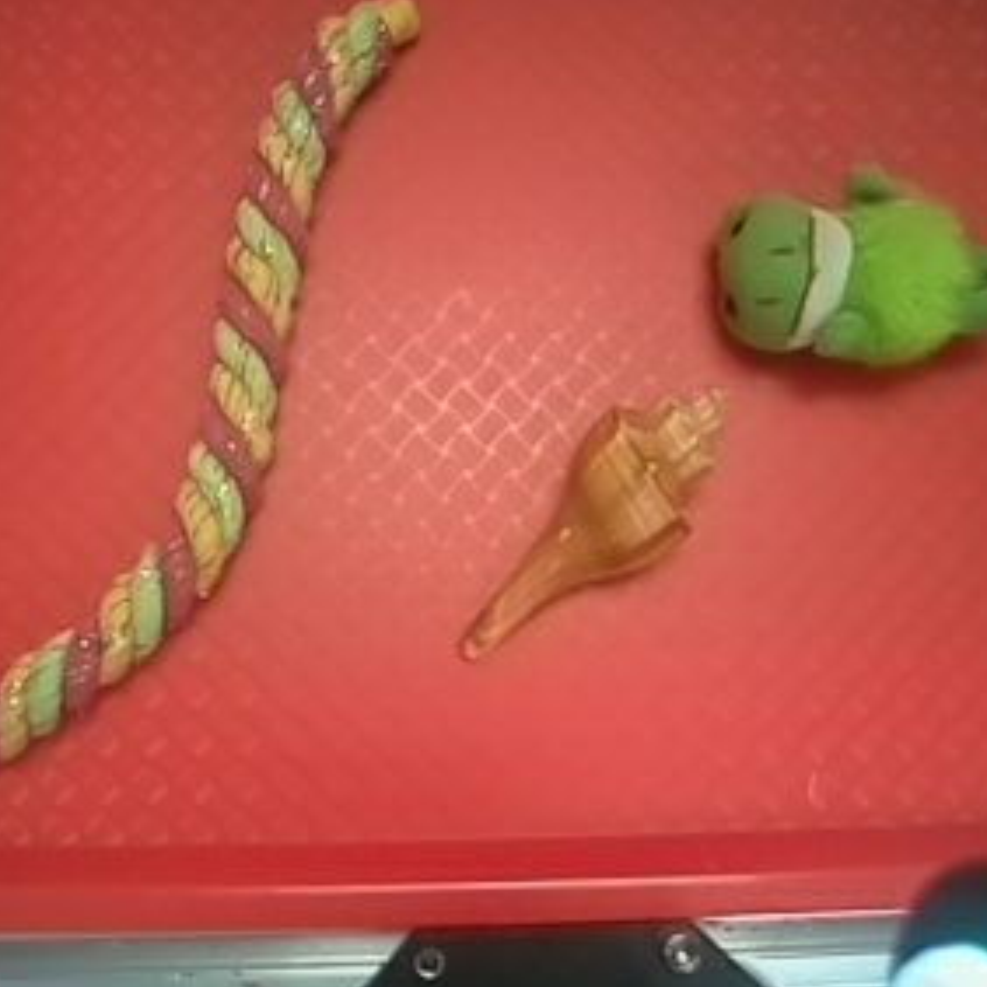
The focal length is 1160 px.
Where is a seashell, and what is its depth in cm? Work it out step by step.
Position in the image: (607, 516)
Edge pixels: (558, 505), (651, 562)
Span in pixels = √((651 - 558)² + (562 - 505)²) = 109 px
True span ≈ 2.6 cm
Depth = focal length × true span / span in pixels = 1160 × 2.6 / 109 = 27.7 cm
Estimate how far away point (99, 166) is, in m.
0.296
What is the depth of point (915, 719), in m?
0.293
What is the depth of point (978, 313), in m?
0.273
